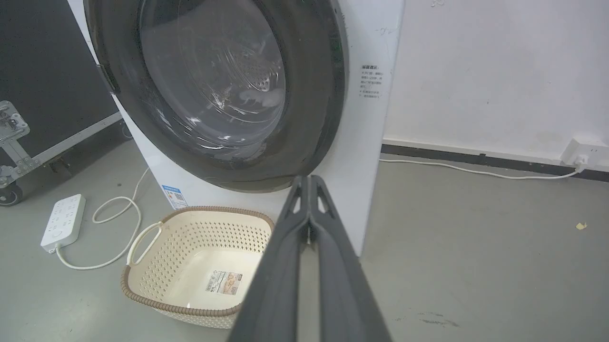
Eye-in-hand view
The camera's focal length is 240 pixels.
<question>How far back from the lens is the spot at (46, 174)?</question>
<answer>roughly 41.7 in</answer>
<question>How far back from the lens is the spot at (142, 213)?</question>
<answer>roughly 32.0 in</answer>
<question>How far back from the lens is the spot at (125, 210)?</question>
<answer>roughly 32.7 in</answer>
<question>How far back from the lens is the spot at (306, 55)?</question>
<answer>roughly 11.9 in</answer>
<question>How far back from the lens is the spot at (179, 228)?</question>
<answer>roughly 23.9 in</answer>
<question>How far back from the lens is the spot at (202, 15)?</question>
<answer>roughly 15.1 in</answer>
